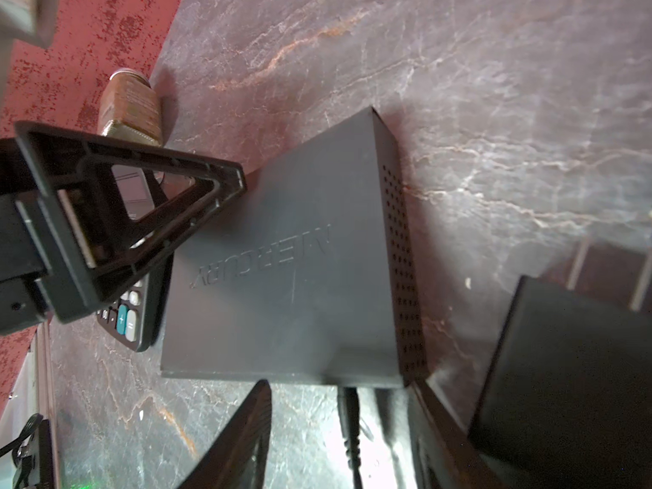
1. What's the 3D distance the point at (352, 210) to the point at (193, 107)? Reply in plain English.
About 266 millimetres apart.
2. When you look at this picture and think about how far things are from the camera, which would you say is nearer, the point at (136, 338) or the point at (352, 210)? Reply in plain English.
Looks like the point at (352, 210).
3. I want the one farther from the camera, the point at (193, 107) or the point at (436, 471). Reply in plain English.
I think the point at (193, 107).
4. At what distance from the camera does the point at (490, 240) appear? Reply in plain English.
The camera is 105 millimetres from the point at (490, 240).
5. Please tell me the depth of the point at (183, 170) as seen from the camera. Reply in plain English.
About 132 millimetres from the camera.
6. From the point at (436, 471), how far is the point at (503, 7)? Reply in plain English.
Around 160 millimetres.
